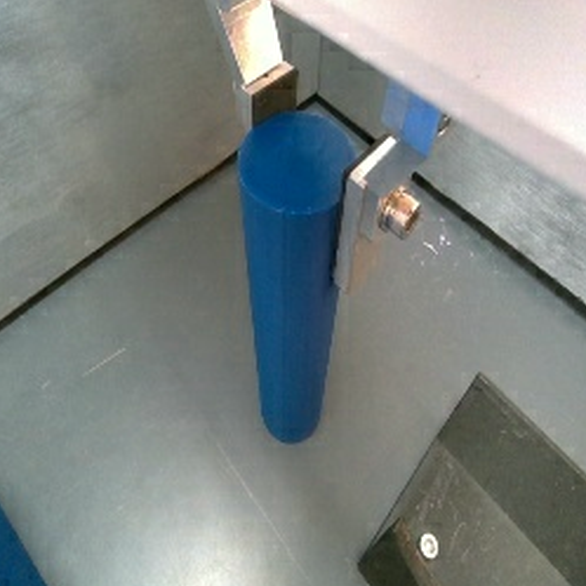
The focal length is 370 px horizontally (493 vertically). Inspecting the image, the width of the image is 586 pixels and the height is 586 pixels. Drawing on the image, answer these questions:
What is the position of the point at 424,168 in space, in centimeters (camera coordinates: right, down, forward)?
(12.1, -8.6, 34.2)

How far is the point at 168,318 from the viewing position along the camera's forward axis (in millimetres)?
270

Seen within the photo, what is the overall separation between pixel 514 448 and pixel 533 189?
16.7 centimetres

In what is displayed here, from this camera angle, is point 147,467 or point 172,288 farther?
point 172,288

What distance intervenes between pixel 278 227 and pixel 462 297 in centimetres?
21.6

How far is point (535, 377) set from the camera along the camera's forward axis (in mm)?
261

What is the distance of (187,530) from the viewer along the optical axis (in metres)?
0.207

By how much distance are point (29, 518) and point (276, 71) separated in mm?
226

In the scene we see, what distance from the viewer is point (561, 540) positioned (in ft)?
0.652

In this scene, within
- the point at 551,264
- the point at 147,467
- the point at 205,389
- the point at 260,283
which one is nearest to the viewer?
the point at 260,283

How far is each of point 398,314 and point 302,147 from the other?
171 millimetres

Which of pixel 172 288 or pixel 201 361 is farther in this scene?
pixel 172 288

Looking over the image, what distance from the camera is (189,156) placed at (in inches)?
12.85

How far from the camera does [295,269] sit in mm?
136

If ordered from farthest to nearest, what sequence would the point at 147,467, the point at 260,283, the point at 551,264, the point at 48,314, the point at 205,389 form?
the point at 551,264 → the point at 48,314 → the point at 205,389 → the point at 147,467 → the point at 260,283

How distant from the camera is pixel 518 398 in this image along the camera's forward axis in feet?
0.829

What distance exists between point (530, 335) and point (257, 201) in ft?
0.814

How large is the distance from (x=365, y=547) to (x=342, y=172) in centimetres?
16.1

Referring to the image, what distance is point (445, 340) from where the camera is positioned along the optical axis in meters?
0.272

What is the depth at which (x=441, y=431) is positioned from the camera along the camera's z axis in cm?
23.0

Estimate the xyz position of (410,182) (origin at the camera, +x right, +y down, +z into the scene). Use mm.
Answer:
(111, -78, 350)

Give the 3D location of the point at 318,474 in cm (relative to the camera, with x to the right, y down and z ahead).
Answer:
(1.6, 8.3, 22.5)
